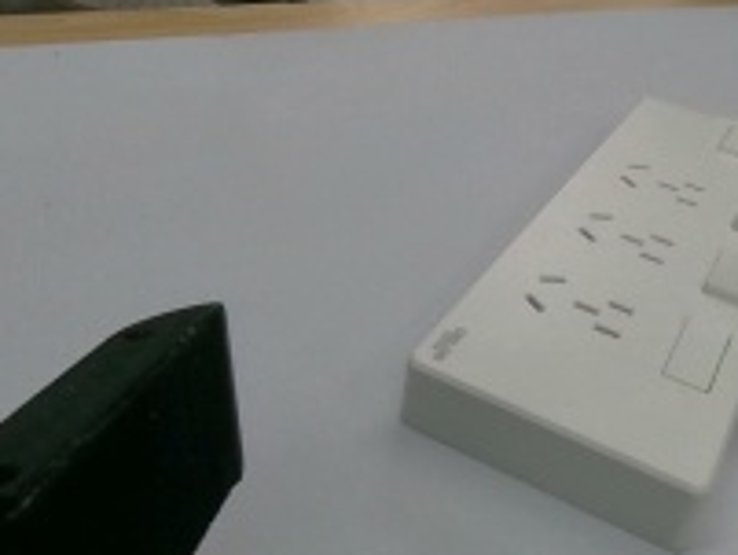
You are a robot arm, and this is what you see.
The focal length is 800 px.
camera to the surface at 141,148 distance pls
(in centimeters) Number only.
34

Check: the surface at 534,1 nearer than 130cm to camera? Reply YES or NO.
YES

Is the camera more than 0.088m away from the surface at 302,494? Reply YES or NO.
YES

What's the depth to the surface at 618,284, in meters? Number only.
0.24

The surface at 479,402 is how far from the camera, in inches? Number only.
8

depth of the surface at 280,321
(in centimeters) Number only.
26

